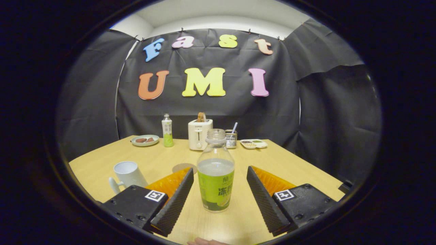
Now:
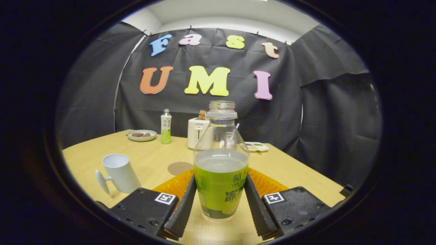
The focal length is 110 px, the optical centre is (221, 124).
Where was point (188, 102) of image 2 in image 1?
[186, 104]
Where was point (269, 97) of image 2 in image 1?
[266, 94]
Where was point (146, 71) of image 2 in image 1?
[143, 77]
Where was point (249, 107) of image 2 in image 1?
[247, 105]
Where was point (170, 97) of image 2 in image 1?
[169, 101]
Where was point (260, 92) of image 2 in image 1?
[256, 89]
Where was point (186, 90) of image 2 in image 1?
[183, 93]
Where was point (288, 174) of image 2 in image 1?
[286, 169]
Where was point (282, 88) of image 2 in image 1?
[278, 84]
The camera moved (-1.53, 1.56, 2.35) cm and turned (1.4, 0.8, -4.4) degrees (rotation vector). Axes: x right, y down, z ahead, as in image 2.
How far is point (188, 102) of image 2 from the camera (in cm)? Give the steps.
In image 1: (186, 104)
Lens distortion: too large to triangulate
Depth by eye ≈ 76.7 cm
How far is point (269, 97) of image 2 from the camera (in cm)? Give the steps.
In image 1: (266, 94)
Lens distortion: too large to triangulate
Depth by eye ≈ 81.1 cm
